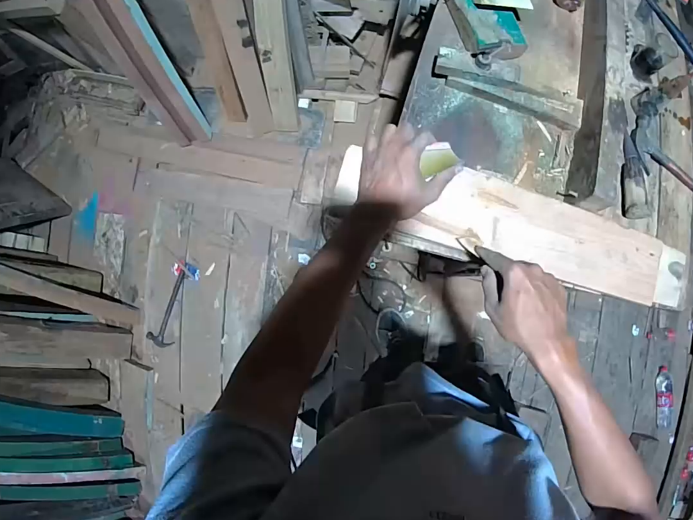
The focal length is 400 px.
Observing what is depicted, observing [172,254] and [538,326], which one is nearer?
[538,326]

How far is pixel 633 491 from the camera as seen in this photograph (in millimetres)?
284

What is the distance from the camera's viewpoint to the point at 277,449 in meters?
0.277

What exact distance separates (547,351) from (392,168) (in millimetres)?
296

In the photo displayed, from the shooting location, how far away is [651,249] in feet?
1.683

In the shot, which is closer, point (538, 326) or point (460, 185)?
point (538, 326)

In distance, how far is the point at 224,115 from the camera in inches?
50.72

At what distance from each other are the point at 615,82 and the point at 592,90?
5.2cm

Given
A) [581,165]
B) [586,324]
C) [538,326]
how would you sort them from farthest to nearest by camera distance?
[586,324]
[581,165]
[538,326]

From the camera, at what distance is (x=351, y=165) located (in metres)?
0.564

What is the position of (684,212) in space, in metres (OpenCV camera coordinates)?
(0.650, -0.089, 0.556)

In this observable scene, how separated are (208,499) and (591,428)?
1.194 feet

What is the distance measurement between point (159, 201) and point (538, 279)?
138.7 cm

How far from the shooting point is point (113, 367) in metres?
1.381

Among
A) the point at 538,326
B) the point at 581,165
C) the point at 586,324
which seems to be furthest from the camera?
the point at 586,324

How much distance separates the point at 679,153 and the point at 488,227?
19.74 inches

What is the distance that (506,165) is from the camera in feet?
1.902

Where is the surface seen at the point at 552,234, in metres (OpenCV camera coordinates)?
(0.301, -0.036, 0.524)

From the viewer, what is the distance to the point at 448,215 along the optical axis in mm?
540

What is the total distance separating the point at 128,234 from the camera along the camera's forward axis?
1.416 meters

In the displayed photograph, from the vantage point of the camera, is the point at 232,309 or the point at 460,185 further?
the point at 232,309

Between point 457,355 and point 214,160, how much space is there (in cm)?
111.5

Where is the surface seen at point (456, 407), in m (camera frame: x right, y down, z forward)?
(0.142, 0.203, 0.495)
